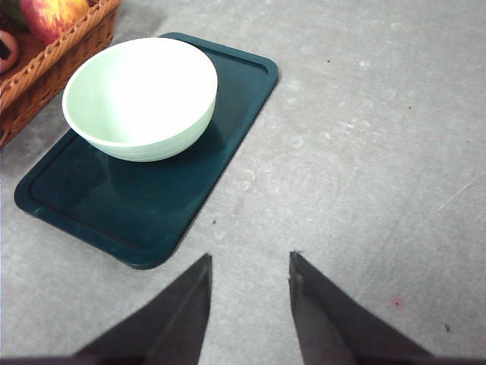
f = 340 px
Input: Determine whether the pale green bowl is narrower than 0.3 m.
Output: yes
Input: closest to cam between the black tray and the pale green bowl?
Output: the black tray
